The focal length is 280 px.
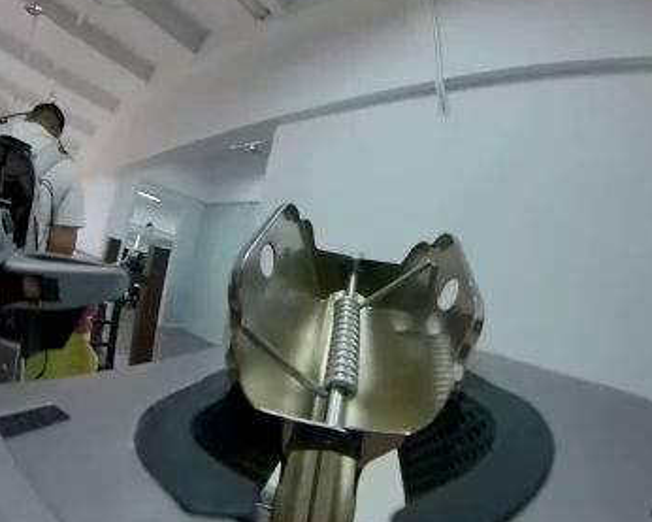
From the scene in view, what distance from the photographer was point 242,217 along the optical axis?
4.780 m

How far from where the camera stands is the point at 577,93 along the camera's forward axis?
755 mm

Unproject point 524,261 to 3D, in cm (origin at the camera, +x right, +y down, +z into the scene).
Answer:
(67.4, 2.6, 85.5)

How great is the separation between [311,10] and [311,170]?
144.5 cm

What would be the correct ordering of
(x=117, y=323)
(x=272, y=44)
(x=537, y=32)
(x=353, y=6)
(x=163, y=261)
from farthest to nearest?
(x=163, y=261)
(x=117, y=323)
(x=272, y=44)
(x=353, y=6)
(x=537, y=32)

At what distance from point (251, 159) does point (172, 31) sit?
2118 millimetres

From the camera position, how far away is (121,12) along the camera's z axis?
2275 mm

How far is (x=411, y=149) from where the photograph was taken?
113.8 cm

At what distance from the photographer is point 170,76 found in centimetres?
308.2

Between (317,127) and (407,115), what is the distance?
0.533m

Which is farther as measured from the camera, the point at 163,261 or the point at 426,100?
the point at 163,261

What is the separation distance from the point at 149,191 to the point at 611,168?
6101 millimetres

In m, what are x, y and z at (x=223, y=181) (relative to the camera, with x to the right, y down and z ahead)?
(-1.884, -1.378, 4.884)

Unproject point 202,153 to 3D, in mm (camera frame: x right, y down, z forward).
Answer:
(-1145, -937, 2366)

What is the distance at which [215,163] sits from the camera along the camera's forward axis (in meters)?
4.443

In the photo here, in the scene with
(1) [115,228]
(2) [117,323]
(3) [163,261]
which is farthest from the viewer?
(1) [115,228]

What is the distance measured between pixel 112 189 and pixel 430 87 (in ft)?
16.713

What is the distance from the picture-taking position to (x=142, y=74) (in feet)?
11.406

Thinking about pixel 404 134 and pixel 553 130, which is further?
pixel 404 134

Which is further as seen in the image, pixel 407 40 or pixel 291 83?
pixel 291 83

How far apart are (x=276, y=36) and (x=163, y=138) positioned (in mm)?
1609

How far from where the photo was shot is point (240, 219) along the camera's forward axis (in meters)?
4.786

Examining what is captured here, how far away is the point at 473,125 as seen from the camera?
0.995 m
